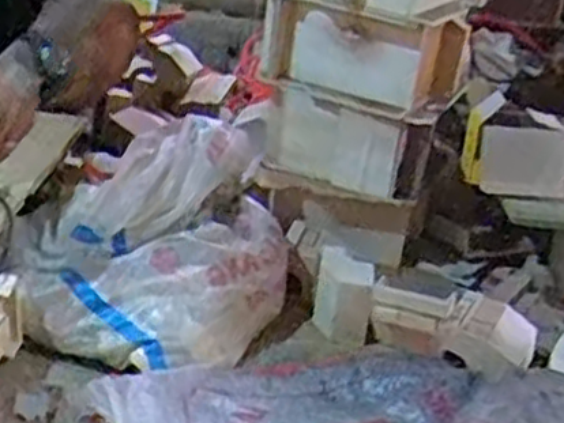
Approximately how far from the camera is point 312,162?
4.575 feet

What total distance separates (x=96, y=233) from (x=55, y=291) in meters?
0.098

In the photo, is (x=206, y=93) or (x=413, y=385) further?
(x=206, y=93)

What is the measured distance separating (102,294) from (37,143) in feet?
1.186

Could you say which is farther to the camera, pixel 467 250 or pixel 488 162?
pixel 467 250

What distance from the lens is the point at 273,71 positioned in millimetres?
1421

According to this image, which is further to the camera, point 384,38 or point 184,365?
point 384,38

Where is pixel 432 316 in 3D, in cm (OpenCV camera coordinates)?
(19.2, 13.5, 116.0)

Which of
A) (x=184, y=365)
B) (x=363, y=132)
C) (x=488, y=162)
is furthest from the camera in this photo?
(x=363, y=132)

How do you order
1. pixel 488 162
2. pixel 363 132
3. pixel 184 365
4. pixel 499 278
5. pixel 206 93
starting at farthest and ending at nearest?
pixel 206 93 > pixel 499 278 > pixel 363 132 > pixel 488 162 > pixel 184 365

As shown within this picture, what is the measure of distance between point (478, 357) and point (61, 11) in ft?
2.291

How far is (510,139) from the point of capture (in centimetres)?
117.8

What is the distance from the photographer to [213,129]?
1330 millimetres

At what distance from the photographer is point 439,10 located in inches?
55.01

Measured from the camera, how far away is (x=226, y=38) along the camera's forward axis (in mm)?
2143

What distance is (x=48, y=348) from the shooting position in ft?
3.695

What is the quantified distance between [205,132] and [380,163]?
0.265 meters

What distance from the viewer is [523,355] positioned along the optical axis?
1.189 m

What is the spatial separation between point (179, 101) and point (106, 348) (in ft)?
2.461

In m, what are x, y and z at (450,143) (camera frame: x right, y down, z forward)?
(0.256, -0.103, 1.413)

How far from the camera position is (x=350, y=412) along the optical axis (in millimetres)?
1071

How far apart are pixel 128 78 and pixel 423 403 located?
0.988 m

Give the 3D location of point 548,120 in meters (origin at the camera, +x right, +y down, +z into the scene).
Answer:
(0.347, -0.118, 1.217)
